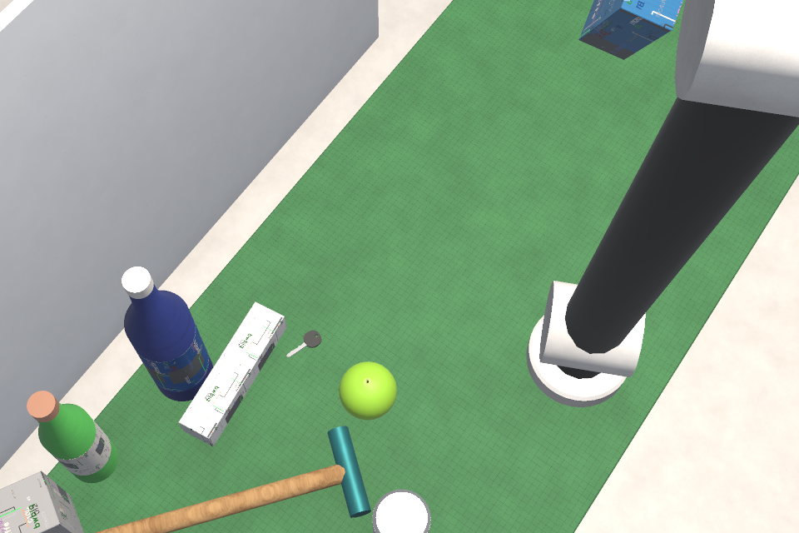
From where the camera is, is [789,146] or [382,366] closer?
[382,366]

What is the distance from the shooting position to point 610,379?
4.487ft

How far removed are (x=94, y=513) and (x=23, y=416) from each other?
0.669 metres

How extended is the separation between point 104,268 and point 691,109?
1.369 meters

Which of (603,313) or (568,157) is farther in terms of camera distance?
(568,157)

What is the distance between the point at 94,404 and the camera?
2.010m

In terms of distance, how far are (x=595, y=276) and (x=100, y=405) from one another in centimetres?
123.1

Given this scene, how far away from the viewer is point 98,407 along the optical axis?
6.586 feet

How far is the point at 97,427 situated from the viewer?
1264 mm

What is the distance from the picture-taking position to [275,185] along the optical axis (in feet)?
7.254

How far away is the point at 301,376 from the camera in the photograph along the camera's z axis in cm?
140.0

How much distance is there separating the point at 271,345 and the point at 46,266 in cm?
51.0

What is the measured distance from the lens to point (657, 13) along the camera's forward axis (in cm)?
123.4

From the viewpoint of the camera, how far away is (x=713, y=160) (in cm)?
72.6

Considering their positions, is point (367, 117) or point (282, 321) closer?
point (282, 321)

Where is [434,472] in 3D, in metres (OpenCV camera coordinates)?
(0.045, 0.259, 1.350)

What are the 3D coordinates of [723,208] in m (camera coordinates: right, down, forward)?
(0.246, -0.044, 0.813)

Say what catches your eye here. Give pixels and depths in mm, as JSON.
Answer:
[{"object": "hammer", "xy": [269, 493], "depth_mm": 1310}, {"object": "box", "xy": [233, 374], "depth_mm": 1358}]
